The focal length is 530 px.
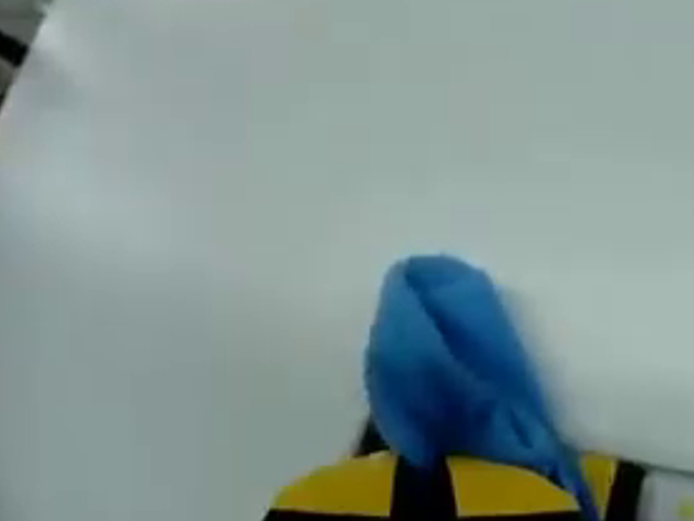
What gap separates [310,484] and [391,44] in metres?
0.16

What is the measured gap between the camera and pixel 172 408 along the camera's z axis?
8.04 inches

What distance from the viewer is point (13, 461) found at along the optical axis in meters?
0.28

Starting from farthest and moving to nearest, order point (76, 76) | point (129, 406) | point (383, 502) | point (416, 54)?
1. point (76, 76)
2. point (129, 406)
3. point (416, 54)
4. point (383, 502)

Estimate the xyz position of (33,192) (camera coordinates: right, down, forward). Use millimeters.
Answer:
(-237, -46, 347)

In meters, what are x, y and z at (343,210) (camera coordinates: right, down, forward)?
(-0.001, -0.017, 0.182)

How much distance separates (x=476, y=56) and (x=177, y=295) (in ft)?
0.50

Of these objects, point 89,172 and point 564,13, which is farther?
point 89,172

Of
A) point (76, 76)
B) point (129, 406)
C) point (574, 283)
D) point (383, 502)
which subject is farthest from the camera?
point (76, 76)

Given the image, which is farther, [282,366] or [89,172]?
[89,172]

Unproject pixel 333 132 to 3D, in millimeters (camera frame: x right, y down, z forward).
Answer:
(-5, -48, 194)

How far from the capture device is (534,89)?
154mm

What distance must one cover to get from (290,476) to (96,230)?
0.599 feet

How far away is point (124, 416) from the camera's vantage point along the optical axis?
0.22m

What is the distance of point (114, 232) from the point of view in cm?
26.1

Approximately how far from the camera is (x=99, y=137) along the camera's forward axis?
30.4cm

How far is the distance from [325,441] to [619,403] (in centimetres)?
9.0

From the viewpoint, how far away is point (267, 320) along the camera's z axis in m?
0.19

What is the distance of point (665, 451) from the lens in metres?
0.11

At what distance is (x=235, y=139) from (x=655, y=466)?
0.20 m

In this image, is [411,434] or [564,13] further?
[564,13]

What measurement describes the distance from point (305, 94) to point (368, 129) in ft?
0.13

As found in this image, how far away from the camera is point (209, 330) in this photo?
20.3 centimetres
